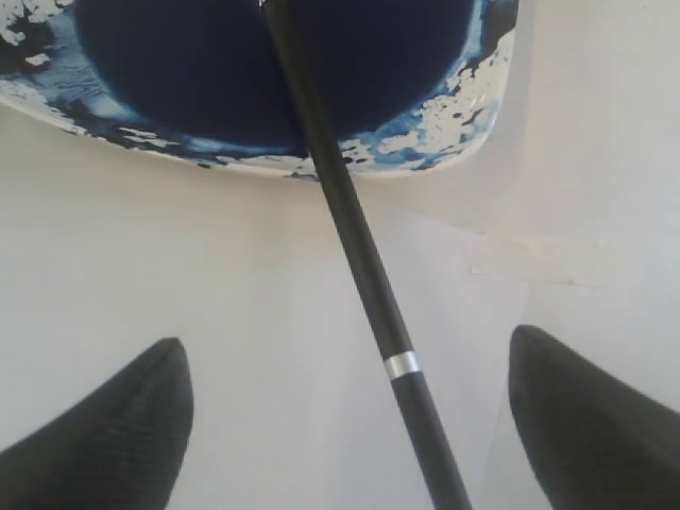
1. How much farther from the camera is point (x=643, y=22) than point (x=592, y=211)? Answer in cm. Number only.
5.3
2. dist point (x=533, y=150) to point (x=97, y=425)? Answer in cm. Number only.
20.5
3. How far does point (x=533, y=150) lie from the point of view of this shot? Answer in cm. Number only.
23.2
